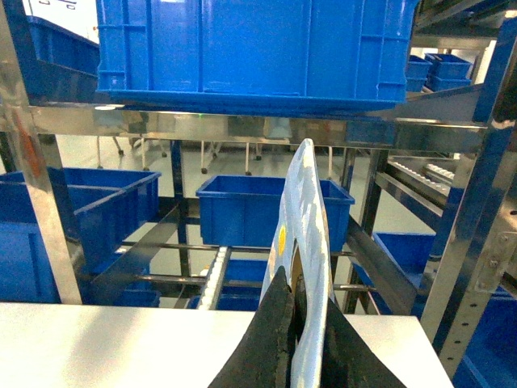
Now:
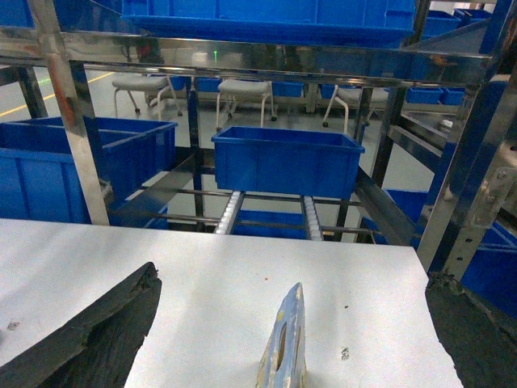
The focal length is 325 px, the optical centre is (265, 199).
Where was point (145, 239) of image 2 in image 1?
[122, 322]
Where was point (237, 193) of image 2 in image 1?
[225, 249]
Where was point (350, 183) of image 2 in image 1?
[342, 235]
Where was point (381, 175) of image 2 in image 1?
[371, 222]
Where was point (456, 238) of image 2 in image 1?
[459, 303]
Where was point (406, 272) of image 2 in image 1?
[413, 350]
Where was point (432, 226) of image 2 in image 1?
[436, 293]
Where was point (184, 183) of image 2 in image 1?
[168, 235]
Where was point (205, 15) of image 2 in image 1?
[187, 89]
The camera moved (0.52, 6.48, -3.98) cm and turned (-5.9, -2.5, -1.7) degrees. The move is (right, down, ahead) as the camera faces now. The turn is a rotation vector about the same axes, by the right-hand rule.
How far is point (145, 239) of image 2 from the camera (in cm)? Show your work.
Same point in image 1: (122, 322)
Lens distortion: small
With the camera's turn undone = (122, 322) rotated by (5.9, 2.5, 1.7) degrees = (140, 279)
Shift in y = 279 - 239 = 40 px
Pixels from centre = 279 - 199 = 80 px
Depth = (focal length · move down - pixels from centre · move ahead) / shift = (325 · 6.48 - 80 · (-3.98)) / 40 = (2106 - (-318.4)) / 40 = 2424.4 / 40 = 60.6 cm
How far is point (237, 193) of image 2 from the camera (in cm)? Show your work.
Same point in image 1: (225, 249)
Lens distortion: small
With the camera's turn undone = (225, 249) rotated by (5.9, 2.5, 1.7) degrees = (239, 214)
Shift in y = 214 - 193 = 21 px
Pixels from centre = 214 - 199 = 15 px
Depth = (focal length · move down - pixels from centre · move ahead) / shift = (325 · 6.48 - 15 · (-3.98)) / 21 = (2106 - (-59.7)) / 21 = 2165.7 / 21 = 103.1 cm
